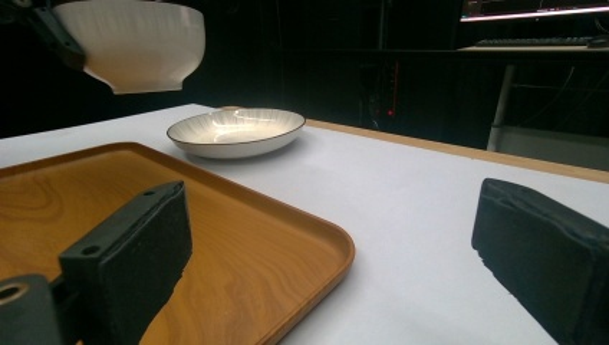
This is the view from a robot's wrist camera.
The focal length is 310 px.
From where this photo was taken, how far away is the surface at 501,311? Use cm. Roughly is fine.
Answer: 16
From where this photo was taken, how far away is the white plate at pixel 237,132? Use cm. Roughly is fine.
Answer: 47
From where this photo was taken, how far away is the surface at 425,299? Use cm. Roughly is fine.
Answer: 17
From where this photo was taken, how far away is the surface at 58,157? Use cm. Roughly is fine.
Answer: 37
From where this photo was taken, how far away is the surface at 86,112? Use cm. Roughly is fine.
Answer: 75
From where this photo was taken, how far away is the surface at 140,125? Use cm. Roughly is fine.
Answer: 53
